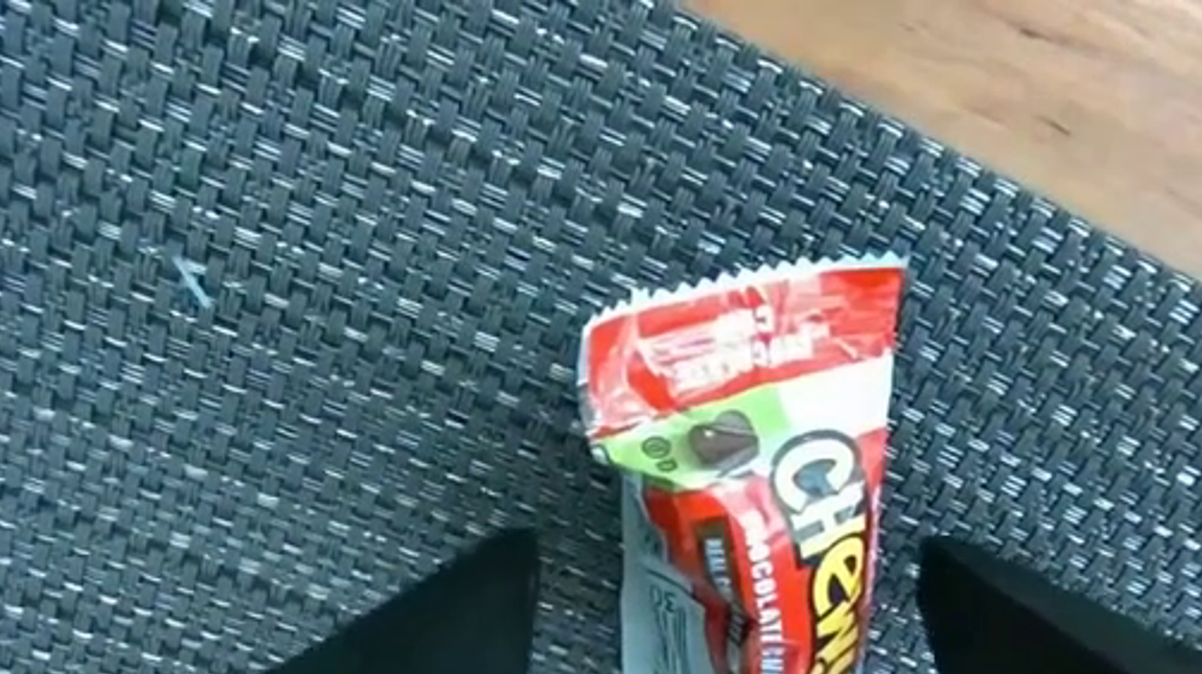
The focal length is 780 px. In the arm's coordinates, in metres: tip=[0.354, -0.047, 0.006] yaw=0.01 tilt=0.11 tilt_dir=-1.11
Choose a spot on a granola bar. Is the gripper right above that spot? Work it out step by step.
Granola bar: at (753, 574)
Where the gripper would land: (744, 572)
Offset right in the image: about -0.003 m
Offset up in the image: about 0.018 m
Image right, in the arm's axes = (cos(yaw), sin(yaw)) = (cos(0.01), sin(0.01)) = (1.000, 0.010)
Image up, in the arm's axes = (-sin(yaw), cos(yaw)) = (-0.010, 1.000)
Move = offset right * image right + offset up * image up = -0.003 * (1.000, 0.010) + 0.018 * (-0.010, 1.000) = (-0.003, 0.018) m
Goal = tip + move = (0.354, -0.047) + (-0.003, 0.018) = (0.351, -0.029) m
Distance to move = sqrt((-0.003)^2 + 0.018^2) = 0.018 m
Lined up (within 0.02 m)? 0.018 < 0.02, so yes
